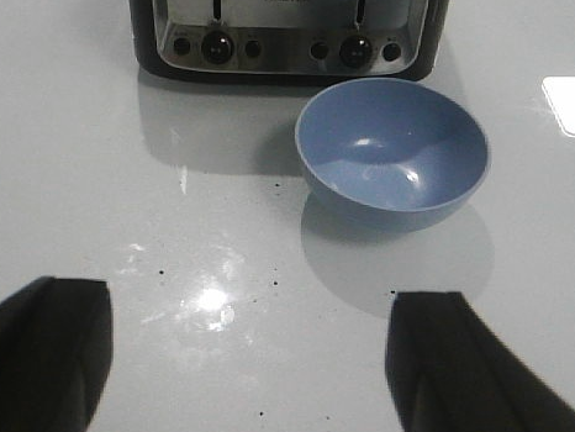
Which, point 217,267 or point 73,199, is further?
point 73,199

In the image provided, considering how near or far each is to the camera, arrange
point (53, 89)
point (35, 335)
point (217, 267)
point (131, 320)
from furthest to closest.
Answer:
point (53, 89), point (217, 267), point (131, 320), point (35, 335)

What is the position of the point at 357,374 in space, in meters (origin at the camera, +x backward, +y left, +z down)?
(-0.375, -0.042, 0.096)

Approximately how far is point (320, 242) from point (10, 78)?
327mm

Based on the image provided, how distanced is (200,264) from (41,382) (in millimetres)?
336

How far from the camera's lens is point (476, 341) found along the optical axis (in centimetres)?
9.7

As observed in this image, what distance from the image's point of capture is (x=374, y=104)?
47.4 cm

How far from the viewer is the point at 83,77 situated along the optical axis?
1.783 ft

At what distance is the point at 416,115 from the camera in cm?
47.2

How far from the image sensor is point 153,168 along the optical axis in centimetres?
47.5

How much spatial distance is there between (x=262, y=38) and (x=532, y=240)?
0.260 m

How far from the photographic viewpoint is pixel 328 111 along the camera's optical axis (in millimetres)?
463

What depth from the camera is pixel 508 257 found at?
17.20 inches

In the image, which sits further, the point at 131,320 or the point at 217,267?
the point at 217,267

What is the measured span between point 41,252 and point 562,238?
0.370 metres

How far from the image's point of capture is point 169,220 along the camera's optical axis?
0.443 metres

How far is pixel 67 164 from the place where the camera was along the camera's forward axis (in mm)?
474

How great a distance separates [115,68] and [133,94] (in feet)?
0.141

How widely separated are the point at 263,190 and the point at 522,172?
0.206 m

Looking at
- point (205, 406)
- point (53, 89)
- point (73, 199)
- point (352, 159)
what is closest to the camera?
point (205, 406)

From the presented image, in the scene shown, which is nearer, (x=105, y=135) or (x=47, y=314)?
(x=47, y=314)

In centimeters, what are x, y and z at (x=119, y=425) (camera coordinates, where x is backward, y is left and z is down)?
(-34.8, 9.6, 11.9)

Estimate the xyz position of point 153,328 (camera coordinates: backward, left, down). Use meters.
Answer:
(-0.387, 0.085, 0.072)
